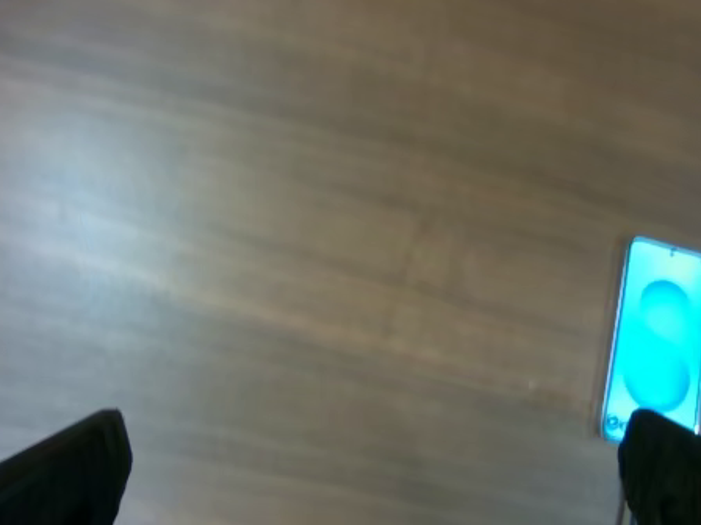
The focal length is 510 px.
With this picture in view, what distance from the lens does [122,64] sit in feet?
1.147

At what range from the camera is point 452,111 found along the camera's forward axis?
0.367m

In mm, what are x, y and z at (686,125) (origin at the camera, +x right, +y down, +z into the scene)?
(267, -109, 384)

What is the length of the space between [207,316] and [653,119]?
0.365 meters

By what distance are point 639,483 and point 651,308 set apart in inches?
12.30

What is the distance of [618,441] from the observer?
33.9cm

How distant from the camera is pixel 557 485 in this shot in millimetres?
332

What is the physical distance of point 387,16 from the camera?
0.374m

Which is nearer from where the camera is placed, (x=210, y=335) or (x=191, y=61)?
(x=210, y=335)

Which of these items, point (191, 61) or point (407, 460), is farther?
point (191, 61)

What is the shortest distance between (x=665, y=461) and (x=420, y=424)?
0.262 m

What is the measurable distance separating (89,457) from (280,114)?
11.87 inches

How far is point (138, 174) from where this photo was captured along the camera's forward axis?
33.9 centimetres

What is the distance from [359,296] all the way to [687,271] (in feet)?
0.805

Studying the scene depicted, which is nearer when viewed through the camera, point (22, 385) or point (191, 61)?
point (22, 385)

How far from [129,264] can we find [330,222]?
0.431 ft

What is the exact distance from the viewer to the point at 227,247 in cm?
33.7

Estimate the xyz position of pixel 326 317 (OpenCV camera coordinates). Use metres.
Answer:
(-0.015, 0.036, 0.336)

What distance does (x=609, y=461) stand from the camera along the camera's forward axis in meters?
0.338

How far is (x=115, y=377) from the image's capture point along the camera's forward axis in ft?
1.046

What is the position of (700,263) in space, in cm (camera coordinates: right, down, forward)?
(26.2, 0.1, 36.3)
